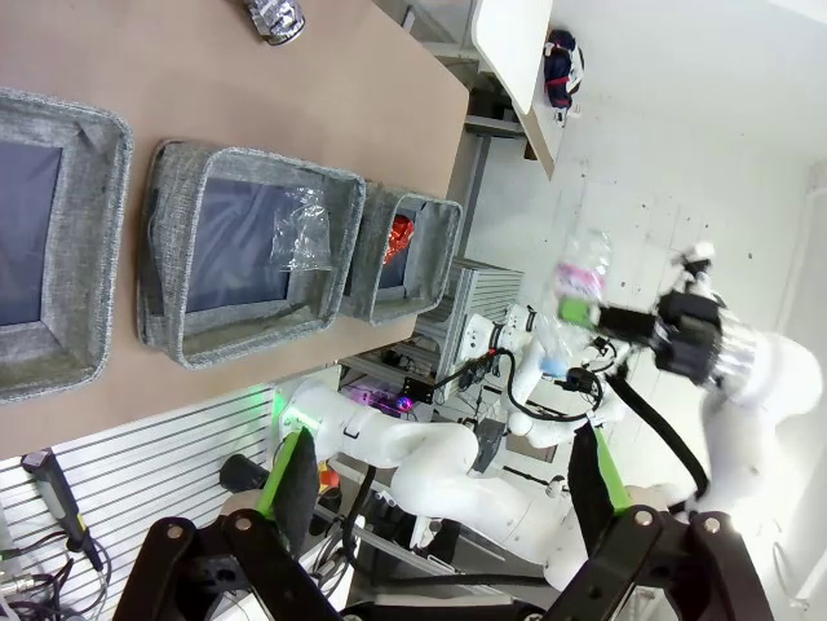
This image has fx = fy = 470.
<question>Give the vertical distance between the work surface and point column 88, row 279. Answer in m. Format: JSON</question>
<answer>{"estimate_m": 0.032}</answer>
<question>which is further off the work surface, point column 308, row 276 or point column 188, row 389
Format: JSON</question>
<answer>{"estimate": "point column 308, row 276"}</answer>
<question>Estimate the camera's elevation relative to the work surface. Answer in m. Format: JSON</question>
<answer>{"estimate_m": 0.427}</answer>
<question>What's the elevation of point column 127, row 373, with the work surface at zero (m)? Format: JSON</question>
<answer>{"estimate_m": 0.000}</answer>
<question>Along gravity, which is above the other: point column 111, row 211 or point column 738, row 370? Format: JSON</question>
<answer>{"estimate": "point column 738, row 370"}</answer>
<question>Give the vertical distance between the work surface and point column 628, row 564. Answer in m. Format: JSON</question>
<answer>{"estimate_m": 0.449}</answer>
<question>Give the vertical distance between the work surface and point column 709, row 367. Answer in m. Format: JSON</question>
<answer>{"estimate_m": 0.551}</answer>
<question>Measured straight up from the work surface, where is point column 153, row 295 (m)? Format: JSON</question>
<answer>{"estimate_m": 0.034}</answer>
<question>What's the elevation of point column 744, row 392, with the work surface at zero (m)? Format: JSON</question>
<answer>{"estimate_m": 0.609}</answer>
